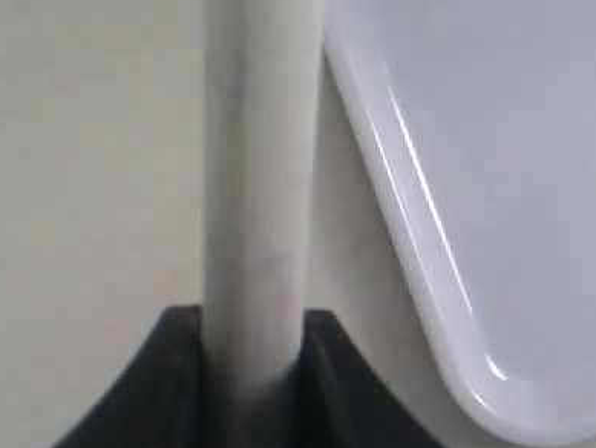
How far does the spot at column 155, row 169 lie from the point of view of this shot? around 0.251 metres
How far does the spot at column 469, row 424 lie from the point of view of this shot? around 0.252 metres
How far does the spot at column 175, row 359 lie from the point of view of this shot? around 0.096 metres
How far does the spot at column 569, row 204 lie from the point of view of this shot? around 0.252 metres
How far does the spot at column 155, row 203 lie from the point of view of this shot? around 0.251 metres
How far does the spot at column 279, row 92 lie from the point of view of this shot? around 0.076 metres
